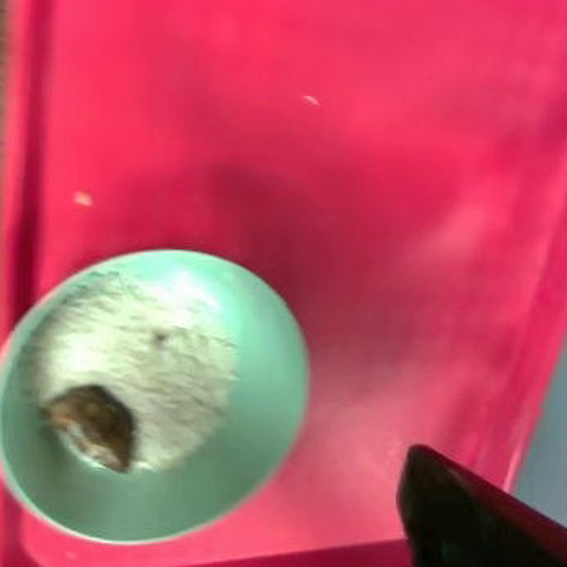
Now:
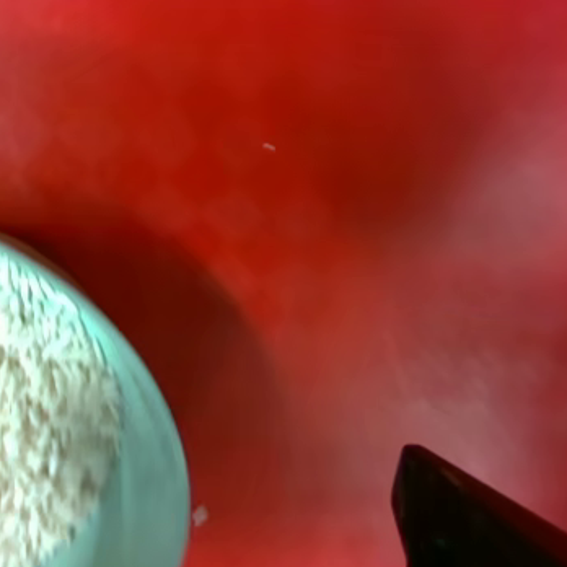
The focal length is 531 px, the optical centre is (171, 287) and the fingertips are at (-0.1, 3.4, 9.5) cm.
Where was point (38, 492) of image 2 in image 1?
[195, 410]
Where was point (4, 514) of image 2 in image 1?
[178, 422]
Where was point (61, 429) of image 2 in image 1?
[207, 375]
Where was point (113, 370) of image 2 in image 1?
[236, 343]
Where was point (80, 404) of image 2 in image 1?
[218, 362]
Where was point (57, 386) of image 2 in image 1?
[207, 351]
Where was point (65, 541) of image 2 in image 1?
[205, 443]
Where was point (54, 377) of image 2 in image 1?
[206, 346]
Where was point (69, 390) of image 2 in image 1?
[213, 353]
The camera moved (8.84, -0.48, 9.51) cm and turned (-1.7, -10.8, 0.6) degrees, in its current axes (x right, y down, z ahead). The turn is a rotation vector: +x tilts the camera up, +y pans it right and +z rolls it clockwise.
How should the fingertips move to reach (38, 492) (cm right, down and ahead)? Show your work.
Same point in image 1: (195, 410)
Lens distortion: small
Corrected for the turn = (195, 410) rotated by (1.7, 10.8, -0.6) degrees = (298, 396)
Parallax in x = 298 - 38 = 260 px
Pixels from centre = 298 - 171 = 127 px
Depth = (focal length · move right - pixels from centre · move ahead) / parallax = (531 · 8.84 - 127 · 9.51) / 260 = (4694.04 - 1207.77) / 260 = 3486.27 / 260 = 13.4 cm
Right of the camera = (x - centre x) · depth / focal length = (38 - 171) · 13.4 / 531 = -3.4 cm
Down from the camera = (y - centre y) · depth / focal length = (492 - 287) · 13.4 / 531 = 5.2 cm
From the fingertips = (right, down, depth) - fingertips = (-3.4, 5.2, 13.4) - (-0.1, 3.4, 9.5) = (-3.3, 1.8, 3.9) cm
Between the fingers? no
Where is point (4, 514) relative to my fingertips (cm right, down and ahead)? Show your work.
Same point in image 1: (178, 422)
Lens distortion: small
Corrected for the turn = (178, 422) rotated by (1.7, 10.8, -0.6) degrees = (281, 407)
Parallax in x = 281 - 4 = 277 px
Pixels from centre = 281 - 171 = 110 px
Depth = (focal length · move right - pixels from centre · move ahead) / parallax = (531 · 8.84 - 110 · 9.51) / 277 = (4694.04 - 1046.1) / 277 = 3647.94 / 277 = 13.2 cm
Right of the camera = (x - centre x) · depth / focal length = (4 - 171) · 13.2 / 531 = -4.2 cm
Down from the camera = (y - centre y) · depth / focal length = (514 - 287) · 13.2 / 531 = 5.6 cm
From the fingertips = (right, down, depth) - fingertips = (-4.2, 5.6, 13.2) - (-0.1, 3.4, 9.5) = (-4.1, 2.2, 3.7) cm
Between the fingers? no
